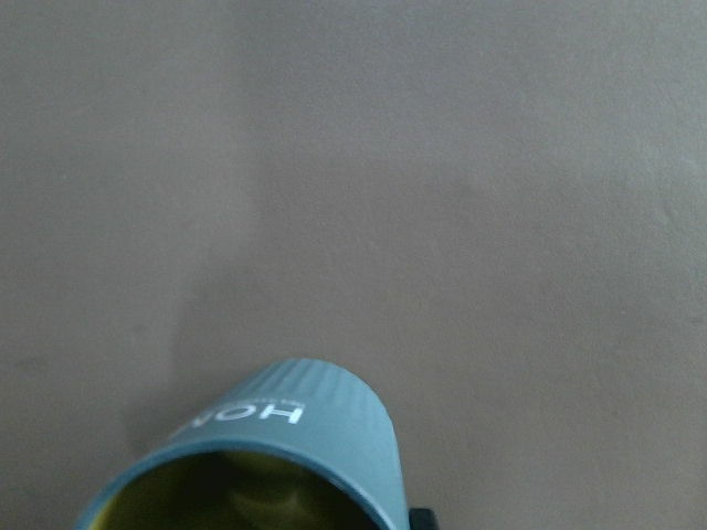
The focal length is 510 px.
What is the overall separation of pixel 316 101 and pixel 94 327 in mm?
134

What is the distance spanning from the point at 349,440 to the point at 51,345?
0.482ft

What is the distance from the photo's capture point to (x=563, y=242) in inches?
8.25

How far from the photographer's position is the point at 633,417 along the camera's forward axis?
21.1 cm

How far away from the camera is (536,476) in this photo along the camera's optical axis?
21.2 centimetres

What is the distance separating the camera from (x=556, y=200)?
0.687 feet

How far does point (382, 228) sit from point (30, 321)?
0.15 metres

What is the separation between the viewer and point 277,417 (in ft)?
0.47

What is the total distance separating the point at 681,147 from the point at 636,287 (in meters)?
0.06

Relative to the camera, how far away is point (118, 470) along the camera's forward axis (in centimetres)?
21.8

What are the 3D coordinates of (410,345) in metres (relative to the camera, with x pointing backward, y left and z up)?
(-0.213, -0.023, -0.034)

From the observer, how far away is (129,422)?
217 mm

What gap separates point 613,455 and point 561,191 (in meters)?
0.11

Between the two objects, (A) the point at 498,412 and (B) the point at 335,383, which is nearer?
(B) the point at 335,383

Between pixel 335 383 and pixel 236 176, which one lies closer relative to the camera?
pixel 335 383

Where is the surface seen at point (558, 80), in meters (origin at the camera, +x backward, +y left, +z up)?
(-0.208, -0.083, 0.075)

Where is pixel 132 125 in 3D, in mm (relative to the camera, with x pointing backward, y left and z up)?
(-214, 93, 58)

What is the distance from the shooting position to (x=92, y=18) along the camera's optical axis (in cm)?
21.3

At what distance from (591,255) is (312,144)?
124mm

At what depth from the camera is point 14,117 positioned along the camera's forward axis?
21.5 cm
